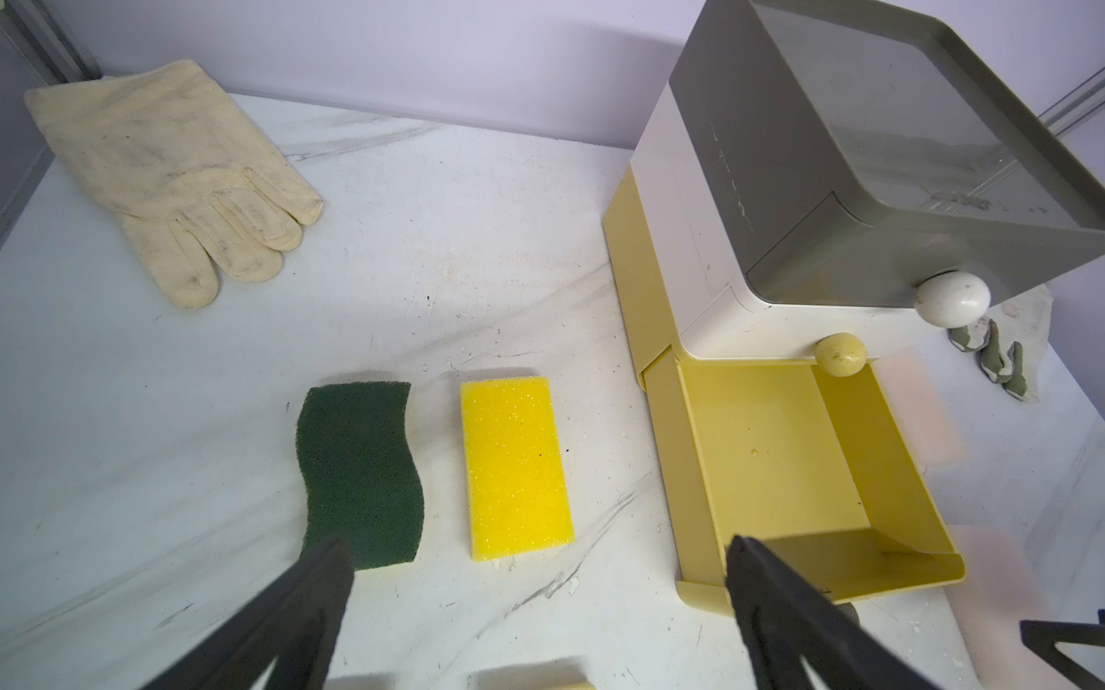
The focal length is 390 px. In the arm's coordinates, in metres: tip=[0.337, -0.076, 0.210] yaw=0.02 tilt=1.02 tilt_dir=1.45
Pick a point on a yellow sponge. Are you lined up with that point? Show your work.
Yellow sponge: pixel (519, 509)
Where the gripper would land if lowered vertically: (478, 576)
Error right in the image ≈ 0.024 m
Error up in the image ≈ 0.037 m
Image right, in the arm's axes = (cos(yaw), sin(yaw)) = (cos(0.02), sin(0.02)) = (1.000, 0.020)
Image up, in the arm's axes = (-sin(yaw), cos(yaw)) = (-0.020, 1.000)
Move = error right · image right + error up · image up = 0.024 · (1.000, 0.020) + 0.037 · (-0.020, 1.000) = (0.023, 0.037) m
Target = tip + move = (0.337, -0.076) + (0.023, 0.037) = (0.360, -0.039) m
Distance to move = √(0.023² + 0.037²) = 0.044 m
Lined up (within 0.02 m)? 0.044 ≥ 0.02, so no
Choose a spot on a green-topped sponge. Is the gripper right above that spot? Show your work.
Green-topped sponge: pixel (358, 470)
Where the gripper would land if lowered vertically: (478, 576)
Error right in the image ≈ -0.083 m
Error up in the image ≈ 0.055 m
Image right, in the arm's axes = (cos(yaw), sin(yaw)) = (cos(0.02), sin(0.02)) = (1.000, 0.020)
Image up, in the arm's axes = (-sin(yaw), cos(yaw)) = (-0.020, 1.000)
Move = error right · image right + error up · image up = -0.083 · (1.000, 0.020) + 0.055 · (-0.020, 1.000) = (-0.084, 0.053) m
Target = tip + move = (0.337, -0.076) + (-0.084, 0.053) = (0.253, -0.023) m
Distance to move = √((-0.084)² + 0.053²) = 0.099 m
Lined up (within 0.02 m)? 0.099 ≥ 0.02, so no
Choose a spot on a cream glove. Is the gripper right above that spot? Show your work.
Cream glove: pixel (167, 154)
Where the gripper would land if lowered vertically: (478, 576)
Error right in the image ≈ -0.290 m
Error up in the image ≈ 0.293 m
Image right, in the arm's axes = (cos(yaw), sin(yaw)) = (cos(0.02), sin(0.02)) = (1.000, 0.020)
Image up, in the arm's axes = (-sin(yaw), cos(yaw)) = (-0.020, 1.000)
Move = error right · image right + error up · image up = -0.290 · (1.000, 0.020) + 0.293 · (-0.020, 1.000) = (-0.296, 0.287) m
Target = tip + move = (0.337, -0.076) + (-0.296, 0.287) = (0.041, 0.211) m
Distance to move = √((-0.296)² + 0.287²) = 0.412 m
Lined up (within 0.02 m)? 0.412 ≥ 0.02, so no
